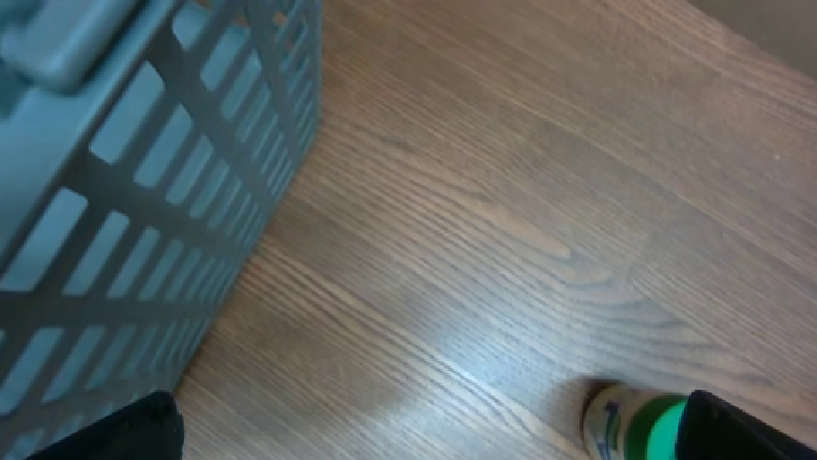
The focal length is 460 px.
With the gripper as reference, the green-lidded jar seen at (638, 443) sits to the right.
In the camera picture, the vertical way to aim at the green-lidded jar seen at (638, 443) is down.
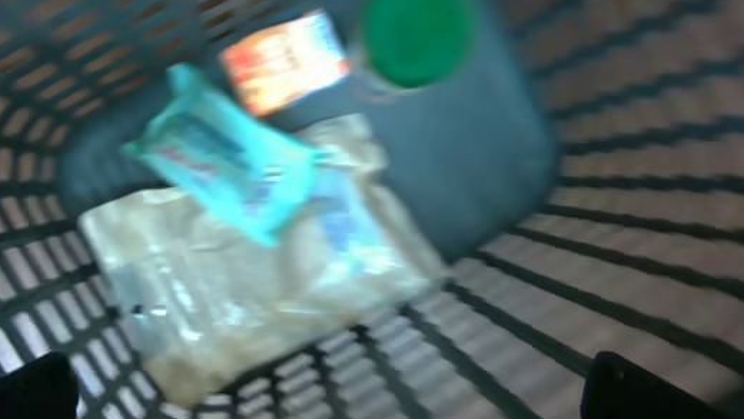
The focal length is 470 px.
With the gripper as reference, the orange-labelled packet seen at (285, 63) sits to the left.
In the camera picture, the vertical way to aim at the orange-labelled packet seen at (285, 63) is up.
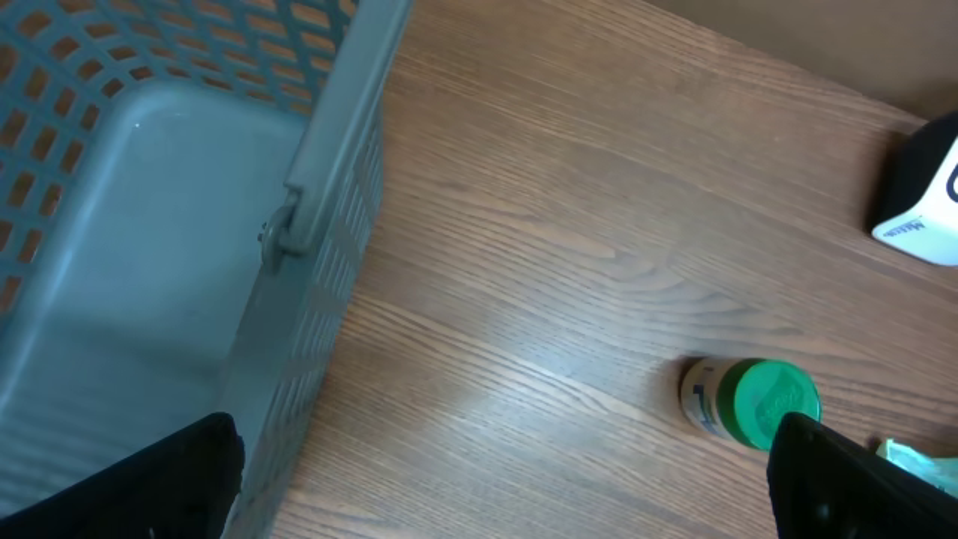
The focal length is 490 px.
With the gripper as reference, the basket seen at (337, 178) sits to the left.
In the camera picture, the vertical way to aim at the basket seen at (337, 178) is up.
